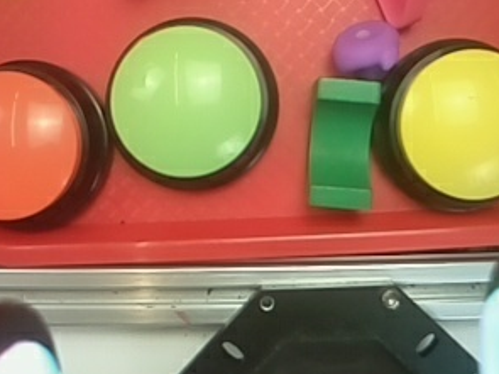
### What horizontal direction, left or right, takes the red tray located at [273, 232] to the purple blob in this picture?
right

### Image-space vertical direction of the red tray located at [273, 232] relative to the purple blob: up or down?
down

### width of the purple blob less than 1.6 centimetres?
no

